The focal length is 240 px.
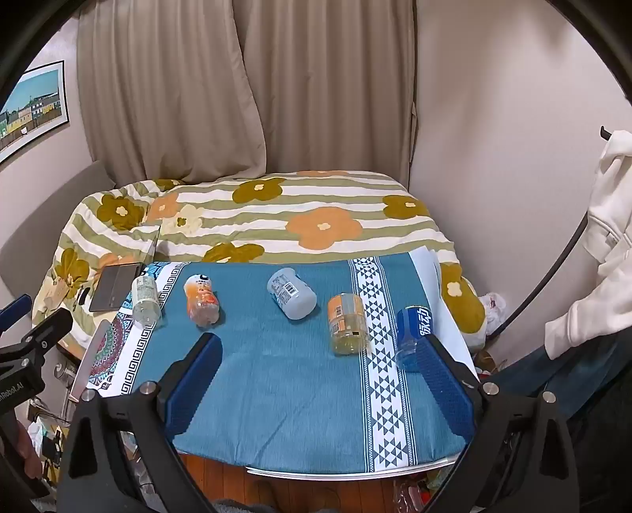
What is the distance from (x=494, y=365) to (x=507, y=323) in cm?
32.0

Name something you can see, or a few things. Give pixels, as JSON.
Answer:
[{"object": "blue cup", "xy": [413, 336]}]

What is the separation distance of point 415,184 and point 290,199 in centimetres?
80.9

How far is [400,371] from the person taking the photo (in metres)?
0.339

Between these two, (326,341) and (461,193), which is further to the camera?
(461,193)

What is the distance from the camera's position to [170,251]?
88.0cm

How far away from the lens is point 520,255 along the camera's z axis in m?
0.606

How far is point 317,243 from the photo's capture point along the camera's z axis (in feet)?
2.880

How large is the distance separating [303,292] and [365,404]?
201mm

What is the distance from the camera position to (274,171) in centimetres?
147.0

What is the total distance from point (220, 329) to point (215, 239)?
0.625 metres

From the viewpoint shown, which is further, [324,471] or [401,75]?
[401,75]

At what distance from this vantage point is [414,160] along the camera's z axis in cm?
130.6

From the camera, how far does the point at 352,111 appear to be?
1232mm

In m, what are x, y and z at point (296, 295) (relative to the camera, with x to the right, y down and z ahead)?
(-0.033, 0.043, 0.386)

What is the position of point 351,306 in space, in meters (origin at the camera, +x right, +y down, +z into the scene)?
(0.053, 0.057, 0.365)

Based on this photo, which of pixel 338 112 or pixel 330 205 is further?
pixel 338 112

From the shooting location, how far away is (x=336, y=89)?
1135mm
